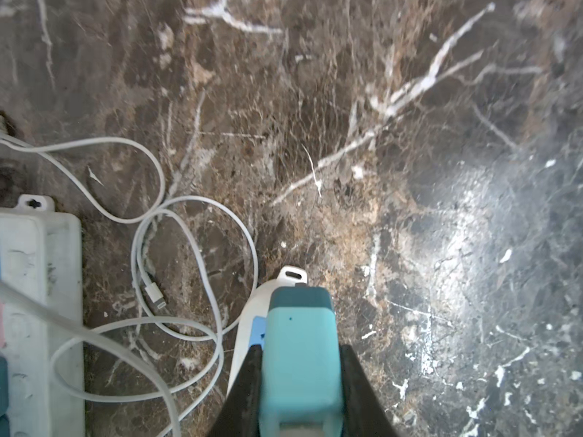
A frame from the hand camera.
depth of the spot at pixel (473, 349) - 155 mm
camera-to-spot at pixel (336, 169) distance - 161 mm
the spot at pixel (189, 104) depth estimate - 175 mm
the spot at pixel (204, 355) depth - 189 mm
